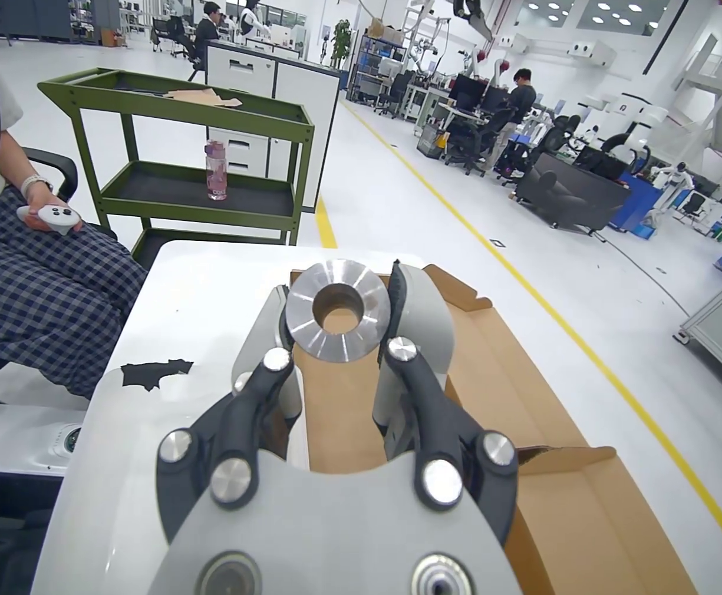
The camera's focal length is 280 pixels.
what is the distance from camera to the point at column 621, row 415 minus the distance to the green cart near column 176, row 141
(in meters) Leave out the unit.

-1.01

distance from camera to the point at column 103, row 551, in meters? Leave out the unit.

0.24

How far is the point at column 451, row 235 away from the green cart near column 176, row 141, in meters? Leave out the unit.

2.59

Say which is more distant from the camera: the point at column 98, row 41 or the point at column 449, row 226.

point at column 98, row 41

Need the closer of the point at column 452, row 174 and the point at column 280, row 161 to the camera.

point at column 280, row 161

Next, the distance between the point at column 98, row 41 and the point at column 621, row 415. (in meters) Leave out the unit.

8.27

